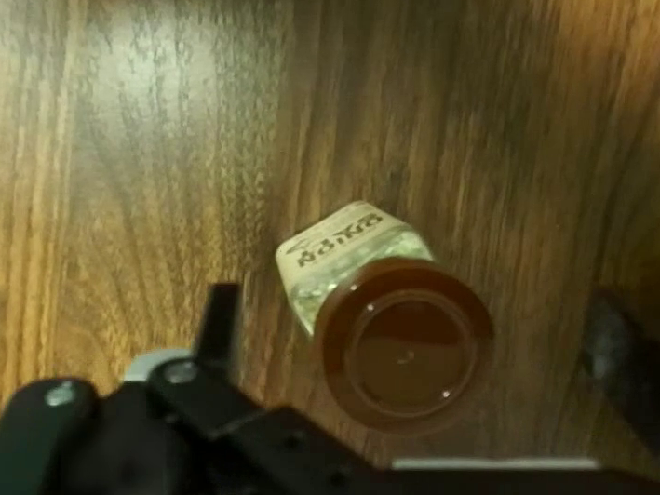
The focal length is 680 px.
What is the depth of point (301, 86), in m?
0.259
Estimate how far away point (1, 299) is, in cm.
26.3
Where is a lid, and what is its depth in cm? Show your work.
Position in the image: (402, 331)
Edges: (352, 415), (448, 273)
Size in pixels = sqrt((448 - 352)**2 + (415 - 273)**2) = 171 px
Actual size ~ 4.1 cm
Distance from the camera = focal length * actual size / size in pixels = 680 * 4.1 / 171 = 16.3 cm
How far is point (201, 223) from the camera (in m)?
0.264
